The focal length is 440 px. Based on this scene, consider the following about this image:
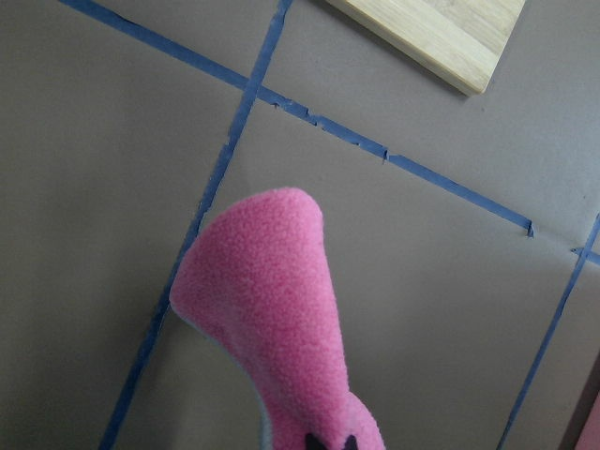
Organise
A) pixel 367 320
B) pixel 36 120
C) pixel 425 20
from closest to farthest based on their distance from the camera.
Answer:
pixel 36 120 < pixel 425 20 < pixel 367 320

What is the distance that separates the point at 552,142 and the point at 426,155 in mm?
145

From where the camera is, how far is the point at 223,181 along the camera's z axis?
1.100 feet

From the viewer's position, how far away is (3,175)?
289mm

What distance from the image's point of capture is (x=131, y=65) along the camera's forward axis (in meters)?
0.302

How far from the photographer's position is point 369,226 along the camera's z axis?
0.381 m

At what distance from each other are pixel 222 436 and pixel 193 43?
31.5cm

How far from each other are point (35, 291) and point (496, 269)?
0.402 metres

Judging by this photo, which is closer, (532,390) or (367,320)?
(367,320)

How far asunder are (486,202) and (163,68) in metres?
0.307

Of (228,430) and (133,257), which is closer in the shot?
(133,257)

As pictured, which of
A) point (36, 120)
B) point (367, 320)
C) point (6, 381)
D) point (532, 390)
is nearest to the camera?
point (36, 120)

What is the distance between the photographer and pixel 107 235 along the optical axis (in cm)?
31.6

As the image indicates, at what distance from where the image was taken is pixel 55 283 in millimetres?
310

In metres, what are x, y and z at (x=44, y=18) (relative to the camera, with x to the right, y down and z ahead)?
(-0.166, -0.136, 0.282)

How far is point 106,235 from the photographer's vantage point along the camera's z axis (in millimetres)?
315

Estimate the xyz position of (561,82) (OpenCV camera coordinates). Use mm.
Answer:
(252, -140, 420)

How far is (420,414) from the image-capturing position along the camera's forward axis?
0.433 meters

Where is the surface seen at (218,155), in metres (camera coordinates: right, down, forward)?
(-0.062, -0.055, 0.331)

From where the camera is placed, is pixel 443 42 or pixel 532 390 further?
pixel 532 390

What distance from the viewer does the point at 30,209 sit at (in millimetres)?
298

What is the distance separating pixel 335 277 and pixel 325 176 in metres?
0.088

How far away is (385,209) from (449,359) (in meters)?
0.172
